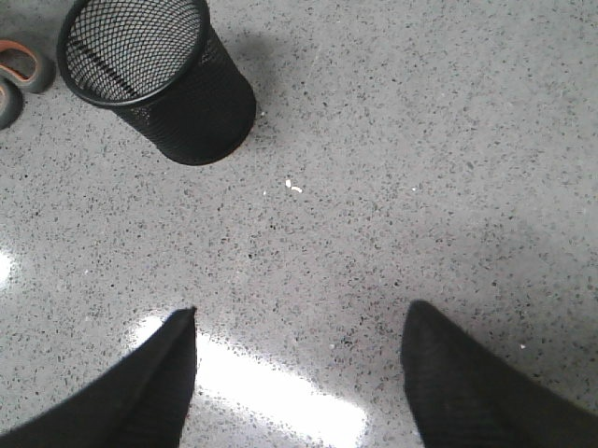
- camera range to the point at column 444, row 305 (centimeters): 27.4
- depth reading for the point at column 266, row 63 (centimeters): 34.4
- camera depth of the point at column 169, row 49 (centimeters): 32.7
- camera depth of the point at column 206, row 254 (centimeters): 31.2
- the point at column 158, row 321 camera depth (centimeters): 30.7
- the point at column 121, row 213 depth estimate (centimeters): 33.4
